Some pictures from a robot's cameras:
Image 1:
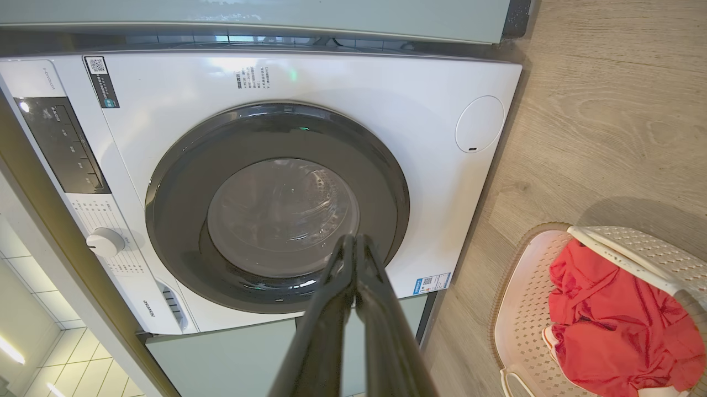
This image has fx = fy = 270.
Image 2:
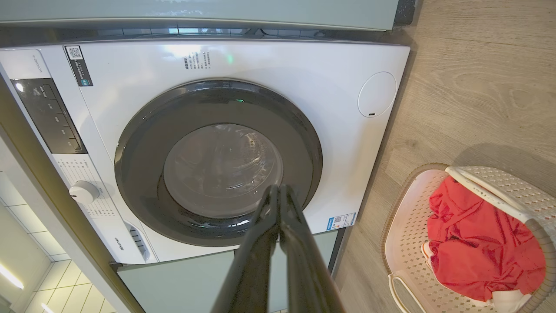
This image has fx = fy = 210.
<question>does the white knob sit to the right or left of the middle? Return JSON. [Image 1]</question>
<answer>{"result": "left"}</answer>
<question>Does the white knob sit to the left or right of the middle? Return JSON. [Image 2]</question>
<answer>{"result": "left"}</answer>
